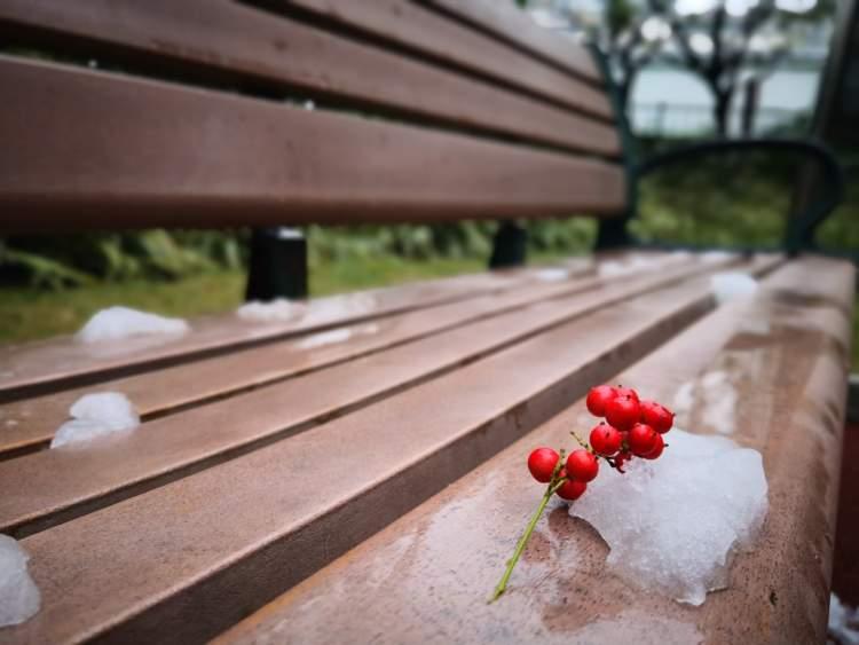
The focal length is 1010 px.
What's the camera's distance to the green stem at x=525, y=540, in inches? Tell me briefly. Roughly 8.7in from the viewpoint.
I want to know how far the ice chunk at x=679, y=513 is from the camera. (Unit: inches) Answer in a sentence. It's 9.2in away.
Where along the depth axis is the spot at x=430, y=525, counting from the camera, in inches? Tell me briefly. Approximately 9.3in.
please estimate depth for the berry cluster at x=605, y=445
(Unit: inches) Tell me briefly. 9.7in.
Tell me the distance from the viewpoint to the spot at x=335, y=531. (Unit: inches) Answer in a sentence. That's 9.3in.
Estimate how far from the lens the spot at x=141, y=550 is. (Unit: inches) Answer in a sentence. It's roughly 8.8in from the lens.
